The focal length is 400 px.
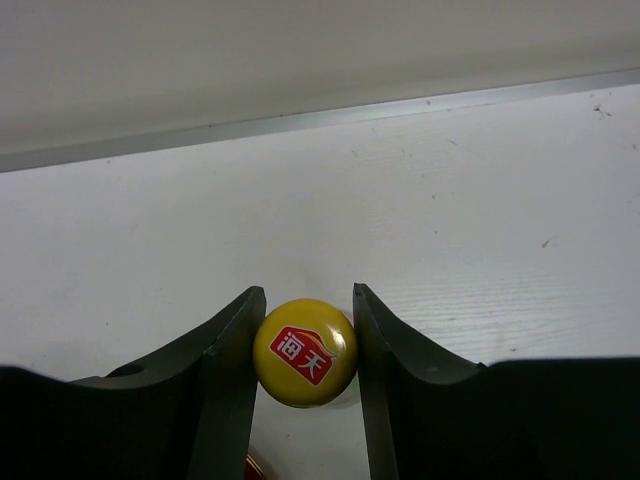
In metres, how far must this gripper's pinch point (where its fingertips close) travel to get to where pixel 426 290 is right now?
0.19

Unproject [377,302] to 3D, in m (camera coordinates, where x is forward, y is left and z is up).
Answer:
(0.122, -0.017, -0.018)

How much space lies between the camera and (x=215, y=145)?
38.8cm

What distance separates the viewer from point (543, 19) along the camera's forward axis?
30.0 cm

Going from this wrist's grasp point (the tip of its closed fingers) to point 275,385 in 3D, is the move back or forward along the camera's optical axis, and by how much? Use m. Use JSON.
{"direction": "back", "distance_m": 0.032}

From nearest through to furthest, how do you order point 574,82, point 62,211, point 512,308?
1. point 512,308
2. point 574,82
3. point 62,211

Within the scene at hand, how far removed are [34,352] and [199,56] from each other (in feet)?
0.96

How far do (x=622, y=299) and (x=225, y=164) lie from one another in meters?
0.35

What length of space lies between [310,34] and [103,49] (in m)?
0.17

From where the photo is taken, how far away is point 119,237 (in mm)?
368

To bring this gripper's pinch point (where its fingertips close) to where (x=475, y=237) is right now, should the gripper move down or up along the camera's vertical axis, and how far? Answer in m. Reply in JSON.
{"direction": "up", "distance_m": 0.024}

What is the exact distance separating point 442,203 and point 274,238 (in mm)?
149

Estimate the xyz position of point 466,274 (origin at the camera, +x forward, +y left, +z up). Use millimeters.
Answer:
(318, -117, -25)

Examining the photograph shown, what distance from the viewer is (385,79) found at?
14.07 inches

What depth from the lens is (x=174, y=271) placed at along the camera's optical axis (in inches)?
13.78

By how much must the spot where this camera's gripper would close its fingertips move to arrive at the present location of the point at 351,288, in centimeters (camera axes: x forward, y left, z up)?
(17.7, -3.0, -1.8)

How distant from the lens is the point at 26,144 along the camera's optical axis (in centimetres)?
42.3

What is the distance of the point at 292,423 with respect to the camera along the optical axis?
11.76 inches

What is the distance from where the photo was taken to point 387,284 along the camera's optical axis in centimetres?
32.3

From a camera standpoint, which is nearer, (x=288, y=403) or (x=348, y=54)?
(x=288, y=403)

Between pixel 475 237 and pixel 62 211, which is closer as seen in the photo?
pixel 475 237

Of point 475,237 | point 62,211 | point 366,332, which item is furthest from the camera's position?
point 62,211

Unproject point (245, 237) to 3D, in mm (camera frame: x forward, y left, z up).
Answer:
(352, 68, 5)

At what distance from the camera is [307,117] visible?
390 mm

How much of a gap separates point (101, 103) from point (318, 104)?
0.21 m

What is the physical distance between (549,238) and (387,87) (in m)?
0.20

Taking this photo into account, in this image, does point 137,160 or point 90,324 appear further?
point 137,160
